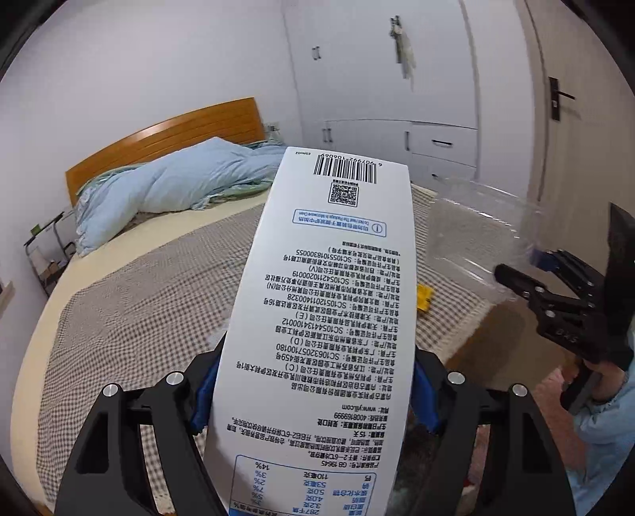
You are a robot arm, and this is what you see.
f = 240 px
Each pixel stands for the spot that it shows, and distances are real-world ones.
> Say how far point 483,367 is from point 342,120. No need to be exact.
1.82 m
> Distance of point 342,120 from the lens? No need to be exact.
1.64 m
> What's the range from the camera to point 235,154? No need to be exact.
1.22 m
> Depth to point 244,249, please. No need to be exact.
0.68 m
> Which is closest to the camera between point 309,306 and point 483,367?
point 309,306
